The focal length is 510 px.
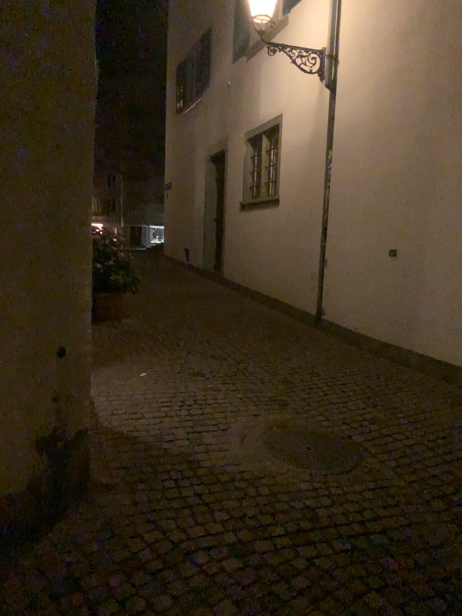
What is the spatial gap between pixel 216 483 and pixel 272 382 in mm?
1975

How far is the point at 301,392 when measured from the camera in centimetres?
476

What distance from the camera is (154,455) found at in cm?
338

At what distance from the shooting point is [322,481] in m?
3.22

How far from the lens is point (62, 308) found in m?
2.55

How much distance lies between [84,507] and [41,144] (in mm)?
1862

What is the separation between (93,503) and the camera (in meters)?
2.78

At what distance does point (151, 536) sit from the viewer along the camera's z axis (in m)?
2.53

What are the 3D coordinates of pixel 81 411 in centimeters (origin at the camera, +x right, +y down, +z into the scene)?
(-82, 61, 283)

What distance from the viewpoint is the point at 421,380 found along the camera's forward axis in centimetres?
497

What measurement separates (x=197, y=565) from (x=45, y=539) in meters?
0.75

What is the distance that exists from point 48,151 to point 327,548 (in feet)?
7.67

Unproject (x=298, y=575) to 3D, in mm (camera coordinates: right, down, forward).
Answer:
(309, 1240, 2320)

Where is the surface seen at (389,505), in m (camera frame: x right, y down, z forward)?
(0.93, 1.19, 2.98)

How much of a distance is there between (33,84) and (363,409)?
347cm

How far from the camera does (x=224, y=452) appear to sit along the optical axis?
3.51 meters

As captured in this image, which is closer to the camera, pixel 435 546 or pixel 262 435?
pixel 435 546

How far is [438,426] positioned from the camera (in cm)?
402

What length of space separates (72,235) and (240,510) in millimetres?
1714

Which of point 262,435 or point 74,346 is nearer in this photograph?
point 74,346
